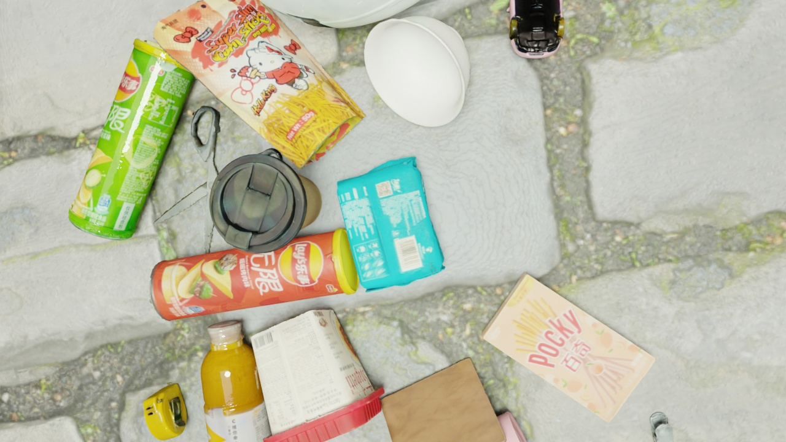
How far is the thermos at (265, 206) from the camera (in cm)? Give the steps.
Edge pixels: (294, 170), (224, 240)
Physical size across the line of sight ~ 10.0 cm
Apparent size = sqrt((294 - 224)**2 + (240 - 170)**2) = 99 px
Focal length ~ 560 px
Depth = focal length * physical size / apparent size = 560 * 10.0 / 99 = 56.6 cm
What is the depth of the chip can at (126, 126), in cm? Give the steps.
Edge pixels: (164, 50), (92, 234)
Physical size across the line of sight ~ 22.0 cm
Apparent size = sqrt((164 - 92)**2 + (234 - 50)**2) = 198 px
Depth = focal length * physical size / apparent size = 560 * 22.0 / 198 = 62.2 cm
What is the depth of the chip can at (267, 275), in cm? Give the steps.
Edge pixels: (150, 296), (353, 259)
Physical size across the line of sight ~ 22.4 cm
Apparent size = sqrt((353 - 150)**2 + (296 - 259)**2) = 206 px
Depth = focal length * physical size / apparent size = 560 * 22.4 / 206 = 60.9 cm
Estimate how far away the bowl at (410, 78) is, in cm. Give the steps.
Edge pixels: (419, 16), (419, 125)
Physical size across the line of sight ~ 11.1 cm
Apparent size = 125 - 16 = 109 px
Depth = focal length * physical size / apparent size = 560 * 11.1 / 109 = 57.0 cm
